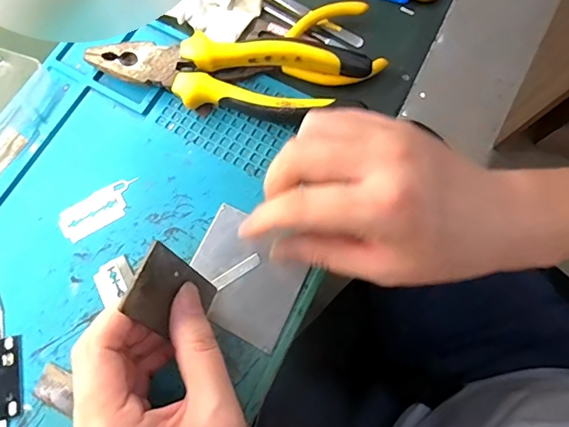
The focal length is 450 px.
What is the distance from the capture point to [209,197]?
292 mm

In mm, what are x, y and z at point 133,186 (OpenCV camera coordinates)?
(-101, -19, 291)

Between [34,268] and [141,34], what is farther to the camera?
[141,34]

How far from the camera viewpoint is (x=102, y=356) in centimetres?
20.1

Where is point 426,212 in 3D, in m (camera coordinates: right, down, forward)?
(0.064, -0.002, 0.210)

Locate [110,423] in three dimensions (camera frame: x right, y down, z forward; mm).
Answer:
(-71, 84, 190)

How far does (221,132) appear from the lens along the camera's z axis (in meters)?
0.301

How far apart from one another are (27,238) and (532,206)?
29.7 cm

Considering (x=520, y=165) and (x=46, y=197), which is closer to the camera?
(x=46, y=197)

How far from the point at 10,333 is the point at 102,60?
182 millimetres

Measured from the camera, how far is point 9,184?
0.945 ft

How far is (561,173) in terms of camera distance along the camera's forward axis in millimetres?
261

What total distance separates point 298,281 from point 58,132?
0.631 feet

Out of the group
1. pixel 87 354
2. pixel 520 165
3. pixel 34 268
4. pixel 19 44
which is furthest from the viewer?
pixel 520 165

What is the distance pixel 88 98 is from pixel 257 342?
0.201 meters

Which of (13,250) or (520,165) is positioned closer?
(13,250)

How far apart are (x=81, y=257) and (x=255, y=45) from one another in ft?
0.581

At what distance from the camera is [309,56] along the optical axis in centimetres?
28.4

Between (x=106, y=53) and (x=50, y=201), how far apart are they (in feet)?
0.353

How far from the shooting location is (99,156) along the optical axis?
295 mm

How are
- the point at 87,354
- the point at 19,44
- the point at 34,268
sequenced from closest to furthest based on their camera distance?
the point at 87,354 → the point at 34,268 → the point at 19,44

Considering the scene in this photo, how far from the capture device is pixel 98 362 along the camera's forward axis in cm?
19.9

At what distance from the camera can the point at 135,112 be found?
0.301 m
